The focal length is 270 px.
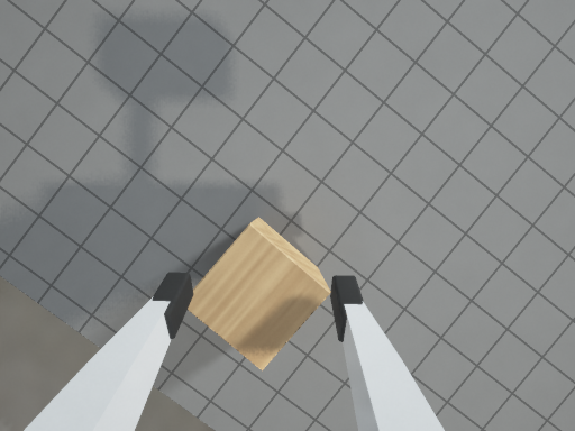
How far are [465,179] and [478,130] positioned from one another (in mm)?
31

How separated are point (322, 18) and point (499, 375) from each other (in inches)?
10.02

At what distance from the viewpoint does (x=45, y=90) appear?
16.5cm

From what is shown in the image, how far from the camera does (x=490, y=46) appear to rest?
17.0 cm

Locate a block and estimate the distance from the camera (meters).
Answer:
(258,293), 0.125 meters

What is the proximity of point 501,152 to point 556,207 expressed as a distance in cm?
5.1

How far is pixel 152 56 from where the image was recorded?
0.543ft

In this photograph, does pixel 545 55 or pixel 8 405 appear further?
pixel 8 405

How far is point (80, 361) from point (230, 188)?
414 mm

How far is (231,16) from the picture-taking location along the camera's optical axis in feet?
0.543

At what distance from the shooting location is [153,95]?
0.547ft

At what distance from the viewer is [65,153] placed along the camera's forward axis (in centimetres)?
16.7

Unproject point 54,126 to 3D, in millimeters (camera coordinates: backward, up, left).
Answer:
(-167, 54, 141)

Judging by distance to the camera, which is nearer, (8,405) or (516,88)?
(516,88)

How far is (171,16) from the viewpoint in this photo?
0.540 ft

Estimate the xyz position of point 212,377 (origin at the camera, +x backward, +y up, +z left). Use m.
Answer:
(-0.177, -0.104, 0.048)

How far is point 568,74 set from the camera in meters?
0.172

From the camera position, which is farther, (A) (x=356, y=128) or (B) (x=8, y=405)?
(B) (x=8, y=405)
